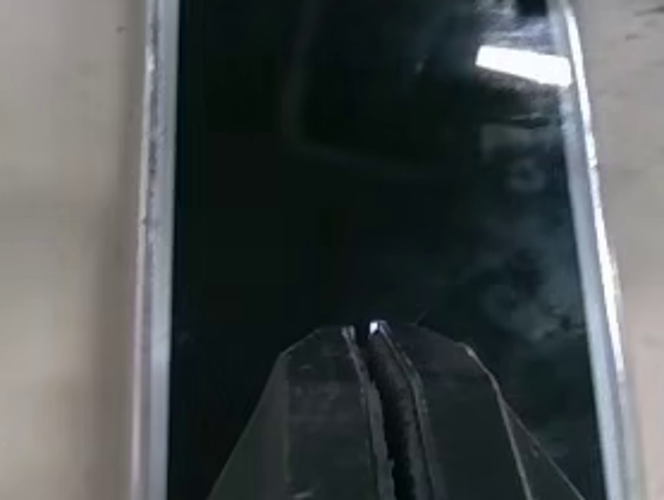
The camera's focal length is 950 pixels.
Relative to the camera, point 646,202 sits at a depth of thirteen centimetres.
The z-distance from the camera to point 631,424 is twelve centimetres.
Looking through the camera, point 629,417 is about twelve centimetres away.
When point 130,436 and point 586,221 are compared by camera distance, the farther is point 586,221.
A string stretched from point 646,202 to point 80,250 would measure seven centimetres.
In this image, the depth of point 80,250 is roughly eleven centimetres.
